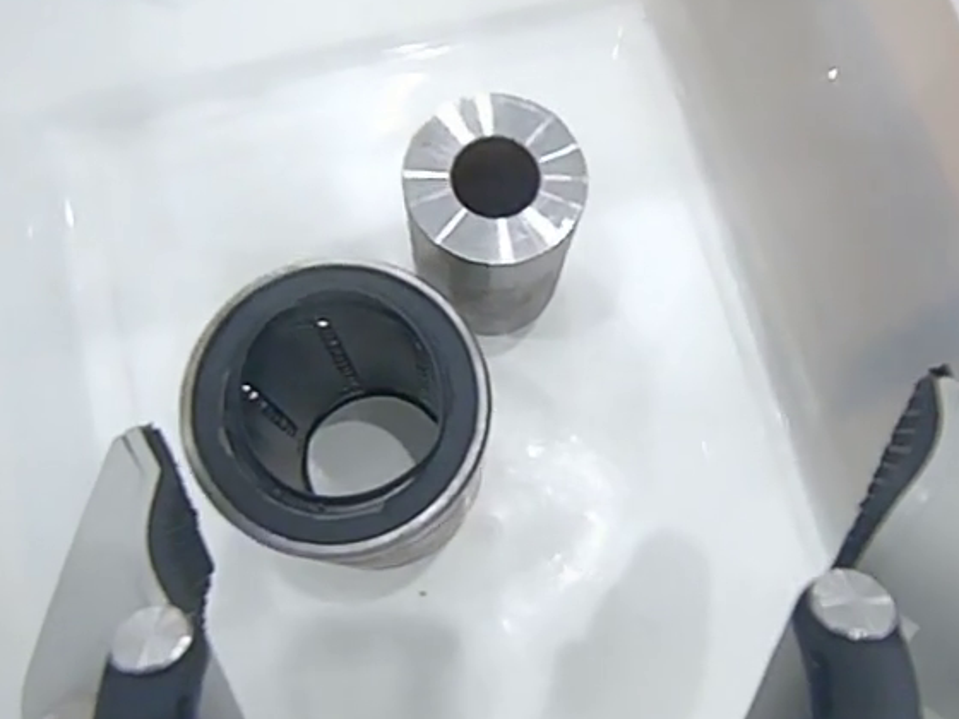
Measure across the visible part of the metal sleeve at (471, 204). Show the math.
True span ≈ 3.6 cm
Edge pixels: (401, 179), (571, 241)
Apparent span = sqrt((571 - 401)^2 + (241 - 179)^2) = 181 px
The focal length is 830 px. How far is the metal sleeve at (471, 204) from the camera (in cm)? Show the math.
Depth = focal length * true span / apparent span = 830 * 3.6 / 181 = 16.5 cm
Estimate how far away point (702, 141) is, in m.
0.220
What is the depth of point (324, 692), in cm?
19.0
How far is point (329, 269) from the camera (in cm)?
14.0
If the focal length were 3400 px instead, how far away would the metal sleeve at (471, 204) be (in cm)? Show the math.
Depth = focal length * true span / apparent span = 3400 * 3.6 / 181 = 67.6 cm
